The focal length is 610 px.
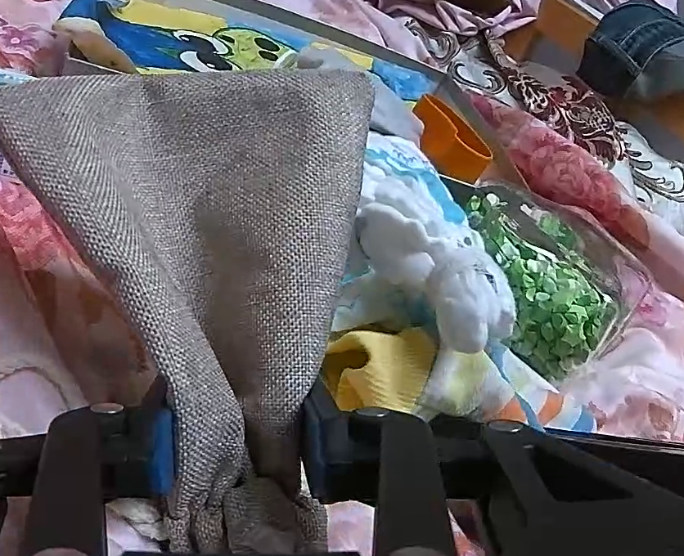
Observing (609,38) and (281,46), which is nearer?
(281,46)

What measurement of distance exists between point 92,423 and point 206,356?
1.34 inches

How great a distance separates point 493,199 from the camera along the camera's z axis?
15.09 inches

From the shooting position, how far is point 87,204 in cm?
12.4

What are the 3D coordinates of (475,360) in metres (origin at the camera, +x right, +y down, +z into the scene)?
(0.049, 0.030, 0.218)

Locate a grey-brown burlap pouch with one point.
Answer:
(200, 200)

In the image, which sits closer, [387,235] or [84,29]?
[387,235]

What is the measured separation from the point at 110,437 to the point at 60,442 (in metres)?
0.01

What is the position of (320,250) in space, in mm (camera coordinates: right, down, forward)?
(-5, -6, 137)

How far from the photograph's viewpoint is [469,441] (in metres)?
0.10

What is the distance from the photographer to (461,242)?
0.23 meters

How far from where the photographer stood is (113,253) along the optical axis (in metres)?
0.12

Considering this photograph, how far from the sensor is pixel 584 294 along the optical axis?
1.131 feet

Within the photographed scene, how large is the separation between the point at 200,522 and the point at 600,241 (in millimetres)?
355

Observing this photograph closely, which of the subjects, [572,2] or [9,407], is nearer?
[9,407]

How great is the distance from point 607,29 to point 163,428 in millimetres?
678

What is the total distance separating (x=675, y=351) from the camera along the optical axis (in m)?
0.41

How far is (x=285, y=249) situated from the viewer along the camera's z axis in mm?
136
